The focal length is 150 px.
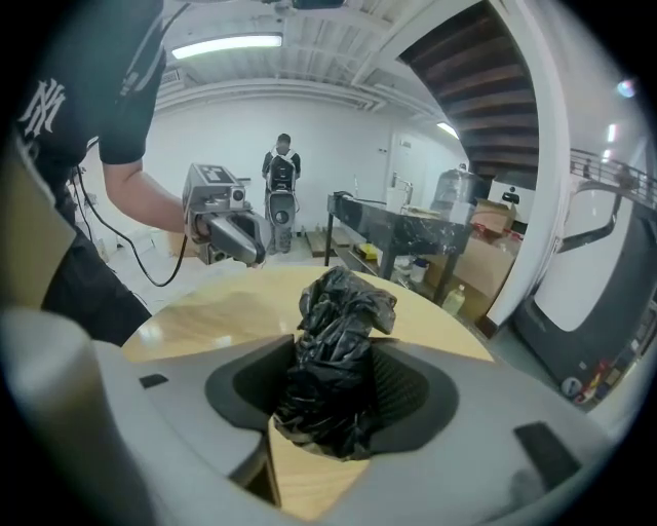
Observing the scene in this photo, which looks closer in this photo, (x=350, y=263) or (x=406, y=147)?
(x=350, y=263)

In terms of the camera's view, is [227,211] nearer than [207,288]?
Yes

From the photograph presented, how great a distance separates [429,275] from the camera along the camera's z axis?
3.485 feet

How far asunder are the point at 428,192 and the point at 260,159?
3608 mm

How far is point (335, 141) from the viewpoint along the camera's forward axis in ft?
7.602

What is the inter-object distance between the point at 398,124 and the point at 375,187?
1.435 meters

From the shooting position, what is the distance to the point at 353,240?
2.035 metres

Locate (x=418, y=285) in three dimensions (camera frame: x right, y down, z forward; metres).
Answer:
(0.674, 0.184, 1.078)

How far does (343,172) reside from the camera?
101.99 inches

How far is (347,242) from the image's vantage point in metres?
2.192

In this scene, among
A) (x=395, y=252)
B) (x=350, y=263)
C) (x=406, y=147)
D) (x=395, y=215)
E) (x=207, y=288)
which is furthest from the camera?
(x=406, y=147)

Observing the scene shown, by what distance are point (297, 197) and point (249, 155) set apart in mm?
1084

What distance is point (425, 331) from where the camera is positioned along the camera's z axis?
0.220m

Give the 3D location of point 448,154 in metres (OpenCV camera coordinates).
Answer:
(2.884, -2.586, 2.781)

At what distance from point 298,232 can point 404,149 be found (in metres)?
2.787

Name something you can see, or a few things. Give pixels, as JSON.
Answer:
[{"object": "person", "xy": [279, 174]}, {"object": "bag", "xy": [344, 299]}]

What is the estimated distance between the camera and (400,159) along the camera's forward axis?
8.810ft

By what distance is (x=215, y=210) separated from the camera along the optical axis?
0.634ft
